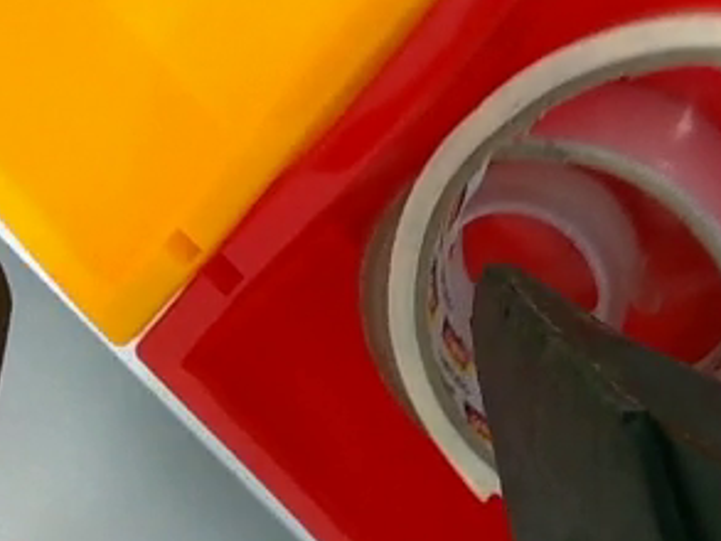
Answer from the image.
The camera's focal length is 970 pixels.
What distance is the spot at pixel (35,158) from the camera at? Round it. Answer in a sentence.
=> The range from the camera to the spot at pixel (35,158) is 0.21 metres.
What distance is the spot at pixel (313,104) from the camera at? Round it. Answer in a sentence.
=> The range from the camera to the spot at pixel (313,104) is 0.17 metres.
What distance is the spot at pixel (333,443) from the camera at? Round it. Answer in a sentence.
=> The range from the camera to the spot at pixel (333,443) is 0.22 metres.
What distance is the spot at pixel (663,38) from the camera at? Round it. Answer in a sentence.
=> The range from the camera to the spot at pixel (663,38) is 0.16 metres.
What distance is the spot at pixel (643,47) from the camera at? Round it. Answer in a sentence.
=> The range from the camera to the spot at pixel (643,47) is 0.16 metres.
